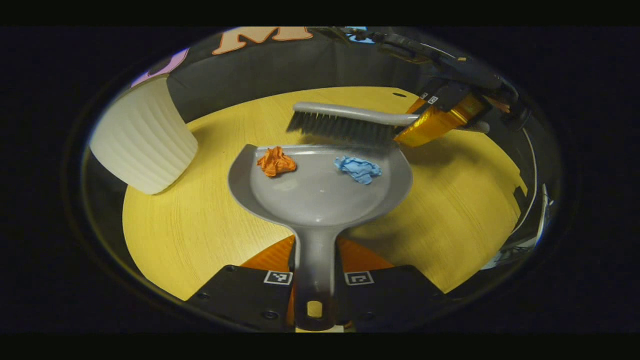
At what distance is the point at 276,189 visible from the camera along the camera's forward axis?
187 mm

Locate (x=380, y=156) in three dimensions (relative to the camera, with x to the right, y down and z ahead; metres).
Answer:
(0.086, -0.039, 0.209)

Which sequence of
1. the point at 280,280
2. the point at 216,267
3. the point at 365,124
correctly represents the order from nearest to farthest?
the point at 280,280, the point at 216,267, the point at 365,124

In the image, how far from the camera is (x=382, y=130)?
0.181m

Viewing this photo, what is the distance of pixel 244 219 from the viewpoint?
17.3 cm

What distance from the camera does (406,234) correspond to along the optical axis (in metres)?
0.154

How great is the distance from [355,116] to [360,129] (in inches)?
0.93

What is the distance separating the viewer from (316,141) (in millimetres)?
264

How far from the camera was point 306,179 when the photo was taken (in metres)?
0.198

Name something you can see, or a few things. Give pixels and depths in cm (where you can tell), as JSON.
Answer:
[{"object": "grey plastic dustpan", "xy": [320, 187], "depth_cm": 19.0}, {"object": "small broom", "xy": [350, 122], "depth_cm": 19.0}, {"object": "yellow wood-grain desktop", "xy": [200, 225]}]

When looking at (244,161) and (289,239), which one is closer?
(289,239)

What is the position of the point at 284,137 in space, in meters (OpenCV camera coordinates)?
(-0.066, -0.094, 0.279)

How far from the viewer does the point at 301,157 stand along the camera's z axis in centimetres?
22.5

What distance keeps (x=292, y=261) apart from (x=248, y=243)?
0.088 meters

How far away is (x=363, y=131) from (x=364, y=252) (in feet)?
0.519

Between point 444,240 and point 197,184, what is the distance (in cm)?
37.8

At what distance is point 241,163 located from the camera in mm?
187

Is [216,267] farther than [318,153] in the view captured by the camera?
No
